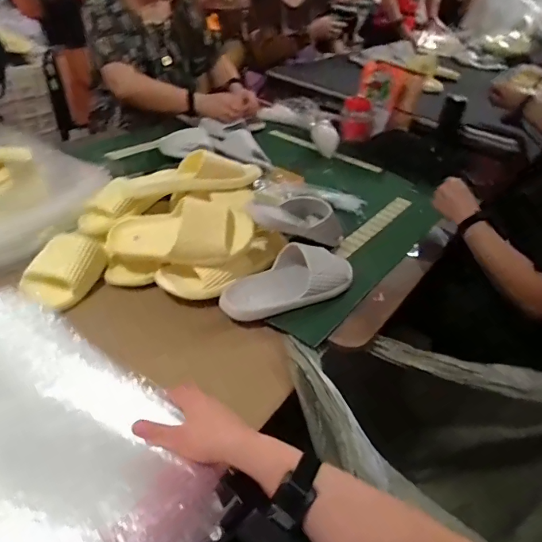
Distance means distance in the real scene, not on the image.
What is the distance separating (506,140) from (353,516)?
1457 mm

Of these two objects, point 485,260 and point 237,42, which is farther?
point 237,42

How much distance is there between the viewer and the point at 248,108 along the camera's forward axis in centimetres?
150.9

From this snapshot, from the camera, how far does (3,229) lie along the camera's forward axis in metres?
0.78

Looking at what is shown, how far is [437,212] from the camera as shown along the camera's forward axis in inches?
43.41

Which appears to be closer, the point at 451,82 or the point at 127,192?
the point at 127,192

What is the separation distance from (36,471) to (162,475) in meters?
0.12

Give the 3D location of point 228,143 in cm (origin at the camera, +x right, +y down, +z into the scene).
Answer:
(-11.0, -33.1, 115.2)

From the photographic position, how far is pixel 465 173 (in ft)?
5.16

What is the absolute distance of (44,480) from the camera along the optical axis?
43.8 centimetres

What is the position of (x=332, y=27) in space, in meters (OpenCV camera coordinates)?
(0.285, -1.126, 2.056)

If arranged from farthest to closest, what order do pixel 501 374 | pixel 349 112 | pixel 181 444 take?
pixel 349 112 → pixel 501 374 → pixel 181 444

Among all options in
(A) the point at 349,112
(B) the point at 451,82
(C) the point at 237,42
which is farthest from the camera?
(C) the point at 237,42

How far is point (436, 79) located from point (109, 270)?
1.77m

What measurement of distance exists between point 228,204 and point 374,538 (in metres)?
0.57

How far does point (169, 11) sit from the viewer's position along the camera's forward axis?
1489 millimetres

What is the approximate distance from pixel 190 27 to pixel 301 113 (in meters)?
0.52

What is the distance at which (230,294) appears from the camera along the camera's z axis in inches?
28.09

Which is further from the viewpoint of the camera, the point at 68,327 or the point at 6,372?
the point at 68,327

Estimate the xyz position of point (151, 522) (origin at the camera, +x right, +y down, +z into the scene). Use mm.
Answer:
(-113, 238, 412)

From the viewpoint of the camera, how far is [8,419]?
0.48 m

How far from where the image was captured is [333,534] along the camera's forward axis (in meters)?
0.41

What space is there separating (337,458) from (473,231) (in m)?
0.64
